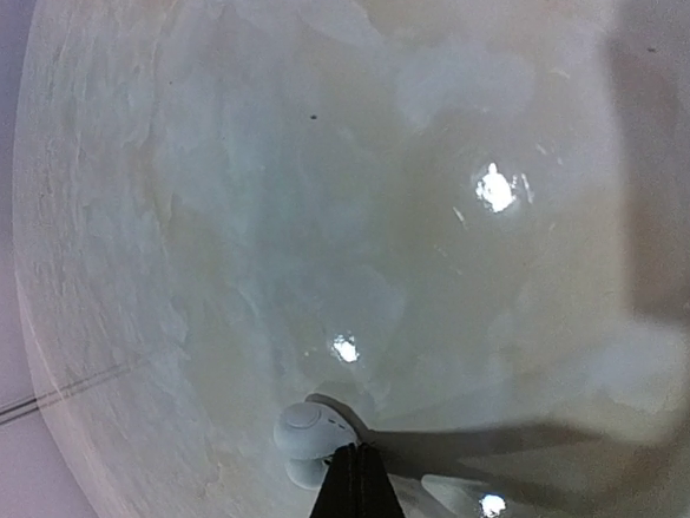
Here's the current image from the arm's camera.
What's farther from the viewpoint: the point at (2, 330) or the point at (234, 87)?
The point at (2, 330).
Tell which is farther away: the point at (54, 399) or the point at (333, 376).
The point at (54, 399).
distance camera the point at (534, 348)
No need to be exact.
67 mm.
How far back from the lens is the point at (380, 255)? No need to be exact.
83 mm.
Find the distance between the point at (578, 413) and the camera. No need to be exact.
64 mm.
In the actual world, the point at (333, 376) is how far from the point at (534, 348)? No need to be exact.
50 mm.
